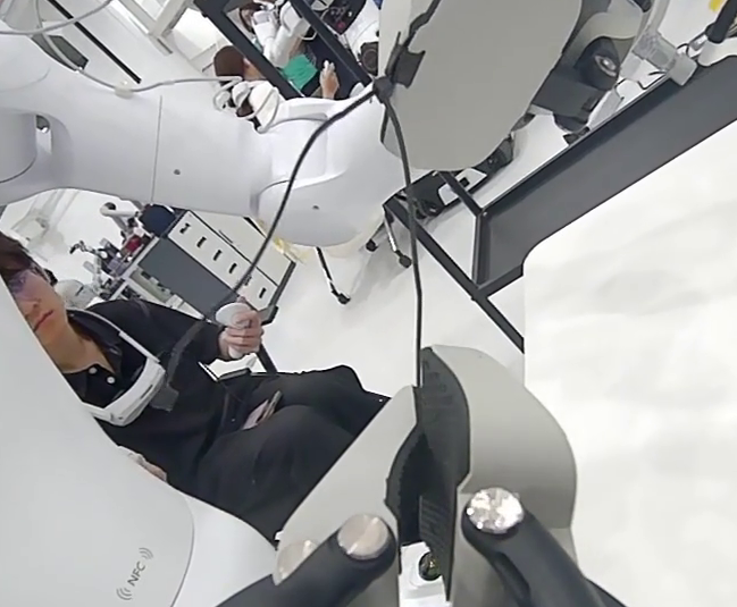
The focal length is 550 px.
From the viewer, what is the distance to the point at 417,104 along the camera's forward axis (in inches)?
5.85

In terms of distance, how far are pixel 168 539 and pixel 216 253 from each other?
263.8 cm

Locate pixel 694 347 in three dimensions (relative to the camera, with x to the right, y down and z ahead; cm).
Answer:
(23.6, 3.6, 38.0)

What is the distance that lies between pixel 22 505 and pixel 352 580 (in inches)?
13.64

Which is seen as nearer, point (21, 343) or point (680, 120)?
point (21, 343)

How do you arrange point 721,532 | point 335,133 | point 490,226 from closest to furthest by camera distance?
point 721,532 < point 335,133 < point 490,226

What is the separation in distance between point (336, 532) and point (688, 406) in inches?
13.81

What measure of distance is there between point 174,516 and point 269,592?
1.311 feet

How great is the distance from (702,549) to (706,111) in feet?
2.94

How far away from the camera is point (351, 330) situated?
243.8cm

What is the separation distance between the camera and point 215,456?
1050 mm

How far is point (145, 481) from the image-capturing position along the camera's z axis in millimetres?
434

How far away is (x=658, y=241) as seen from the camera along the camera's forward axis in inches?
19.39

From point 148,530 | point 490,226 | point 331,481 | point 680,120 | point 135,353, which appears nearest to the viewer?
point 331,481

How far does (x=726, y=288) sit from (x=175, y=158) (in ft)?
1.49

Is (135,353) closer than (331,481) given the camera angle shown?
No

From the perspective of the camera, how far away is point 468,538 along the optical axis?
0.246ft

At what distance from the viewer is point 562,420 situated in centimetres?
42.7

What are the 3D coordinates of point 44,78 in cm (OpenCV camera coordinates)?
(-24.1, -16.2, 44.3)

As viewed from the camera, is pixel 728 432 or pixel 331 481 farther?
pixel 728 432

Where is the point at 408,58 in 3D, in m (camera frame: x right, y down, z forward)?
(0.008, -0.057, 0.137)

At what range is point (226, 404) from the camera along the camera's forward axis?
1139 millimetres

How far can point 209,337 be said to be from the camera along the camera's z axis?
117.2 centimetres
